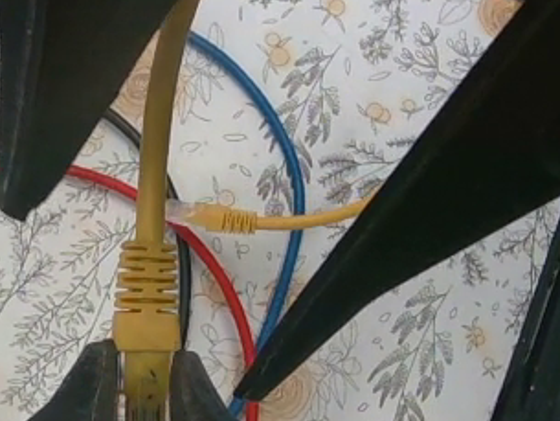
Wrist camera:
the surface at <112, 32> observed depth - 5.1 inches
line length the surface at <59, 221> to the surface at <507, 256> - 9.3 inches
the surface at <333, 124> vs the surface at <450, 120> depth delta - 12.5 inches
the surface at <364, 331> → the surface at <450, 120> length - 11.6 inches
the surface at <280, 221> depth (from camera) - 14.4 inches
sensor-to-surface at <507, 256> distance - 16.1 inches
3D distance between the surface at <112, 32> and the surface at <333, 124> - 11.2 inches
camera range to the surface at <364, 331> - 14.8 inches
